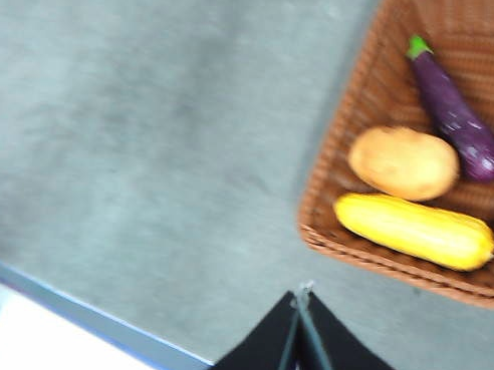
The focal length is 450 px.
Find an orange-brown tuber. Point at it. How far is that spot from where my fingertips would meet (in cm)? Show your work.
Where the fingertips would meet: at (304, 300), depth ≈ 13.4 cm
Orange-brown tuber: at (403, 162), depth ≈ 36.6 cm
Forward = object depth - fingertip depth = 36.6 - 13.4 = 23.2 cm
Right of the fingertips ≈ 7.9 cm
Down from the fingertips ≈ -6.7 cm
Total distance = √(forward² + right² + down²) = √(23.2² + 7.9² + (-6.7)²) = 25.4 cm
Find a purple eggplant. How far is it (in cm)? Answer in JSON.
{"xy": [456, 119], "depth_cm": 38.1}
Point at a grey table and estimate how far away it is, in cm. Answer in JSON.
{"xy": [128, 123], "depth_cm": 56.6}
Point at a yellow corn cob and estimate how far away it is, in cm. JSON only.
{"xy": [415, 232], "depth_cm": 36.4}
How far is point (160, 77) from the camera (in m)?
0.572
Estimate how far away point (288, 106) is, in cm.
50.2
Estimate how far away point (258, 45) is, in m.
0.540
